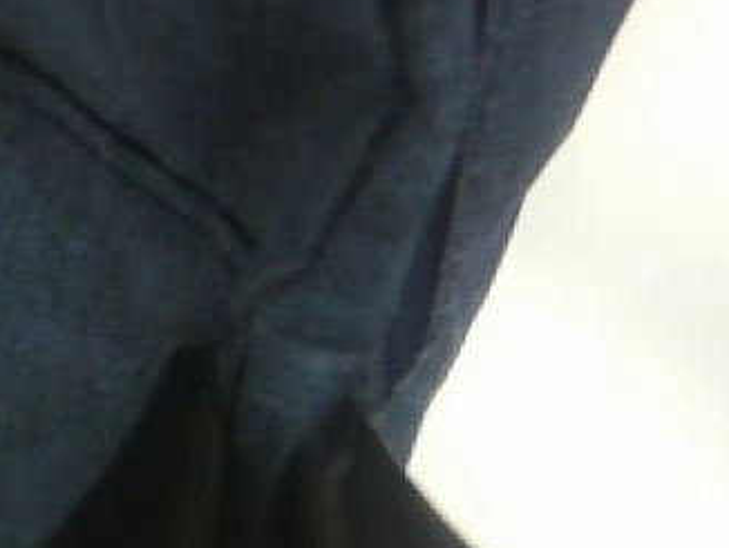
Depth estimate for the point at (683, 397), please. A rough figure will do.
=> 28 cm
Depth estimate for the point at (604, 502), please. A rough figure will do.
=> 26 cm
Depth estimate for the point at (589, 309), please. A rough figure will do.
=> 29 cm
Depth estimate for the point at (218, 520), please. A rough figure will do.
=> 9 cm
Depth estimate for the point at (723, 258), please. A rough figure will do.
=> 31 cm
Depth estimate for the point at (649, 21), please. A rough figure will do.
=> 34 cm
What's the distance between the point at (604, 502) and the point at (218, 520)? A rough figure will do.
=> 18 cm
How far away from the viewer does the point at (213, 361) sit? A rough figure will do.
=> 11 cm
